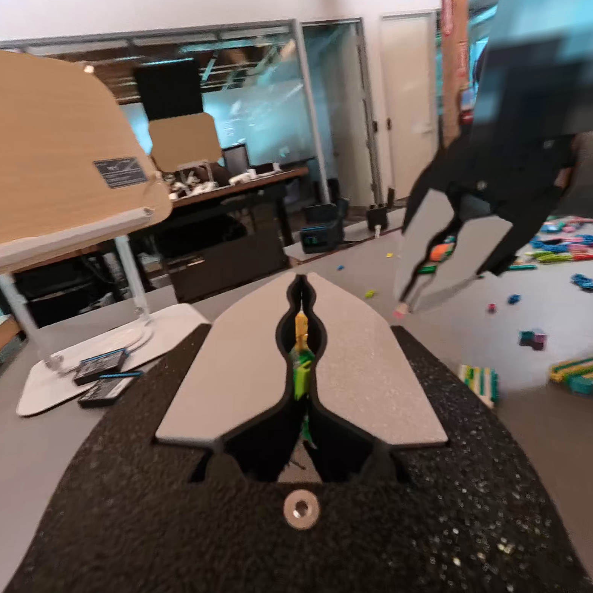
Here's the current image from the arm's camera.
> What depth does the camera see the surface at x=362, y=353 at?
The range from the camera to the surface at x=362, y=353 is 8 centimeters.
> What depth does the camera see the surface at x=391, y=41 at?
The range from the camera to the surface at x=391, y=41 is 418 centimeters.
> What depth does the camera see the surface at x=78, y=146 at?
The range from the camera to the surface at x=78, y=146 is 40 centimeters.
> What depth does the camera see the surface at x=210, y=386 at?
The range from the camera to the surface at x=210, y=386 is 7 centimeters.
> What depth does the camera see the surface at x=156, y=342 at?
The range from the camera to the surface at x=156, y=342 is 42 centimeters.
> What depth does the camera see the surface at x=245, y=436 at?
The range from the camera to the surface at x=245, y=436 is 7 centimeters.
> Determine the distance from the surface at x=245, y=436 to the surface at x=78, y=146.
From the surface at x=245, y=436 to the surface at x=78, y=146 it is 49 centimeters.
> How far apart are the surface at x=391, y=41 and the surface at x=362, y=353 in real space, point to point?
The surface at x=362, y=353 lies at a distance from the surface at x=391, y=41 of about 554 centimeters.
